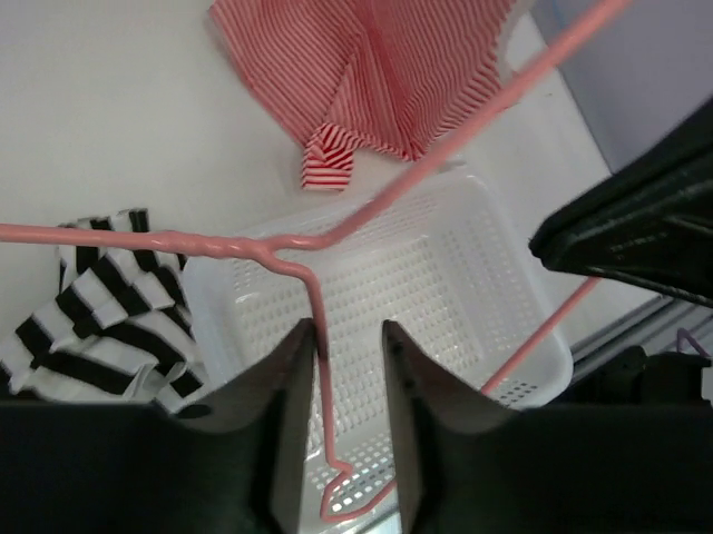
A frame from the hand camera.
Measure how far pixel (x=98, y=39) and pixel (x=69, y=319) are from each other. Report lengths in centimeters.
33.1

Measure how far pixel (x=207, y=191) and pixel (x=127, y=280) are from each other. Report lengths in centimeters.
14.2

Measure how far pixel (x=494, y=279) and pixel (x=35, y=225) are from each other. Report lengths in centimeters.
48.9

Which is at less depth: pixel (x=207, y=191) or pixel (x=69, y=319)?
pixel (x=69, y=319)

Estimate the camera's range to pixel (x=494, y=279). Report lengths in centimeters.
51.4

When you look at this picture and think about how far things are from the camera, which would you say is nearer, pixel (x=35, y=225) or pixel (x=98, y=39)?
pixel (x=35, y=225)

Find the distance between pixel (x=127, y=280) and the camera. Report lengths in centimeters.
38.8

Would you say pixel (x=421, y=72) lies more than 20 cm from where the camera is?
Yes

